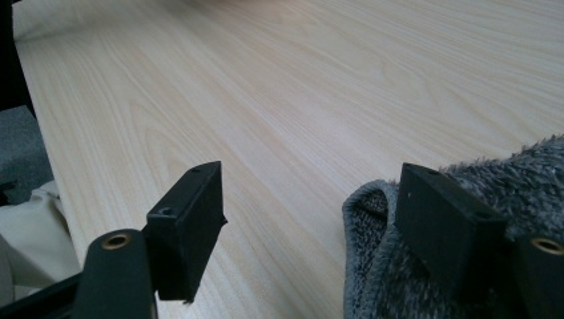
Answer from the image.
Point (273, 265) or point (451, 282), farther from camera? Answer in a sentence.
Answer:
Point (273, 265) is farther.
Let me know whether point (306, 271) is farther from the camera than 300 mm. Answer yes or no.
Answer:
no
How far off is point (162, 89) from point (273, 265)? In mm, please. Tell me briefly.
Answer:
Just about 180 mm.
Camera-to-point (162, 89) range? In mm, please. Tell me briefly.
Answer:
Roughly 246 mm from the viewpoint.
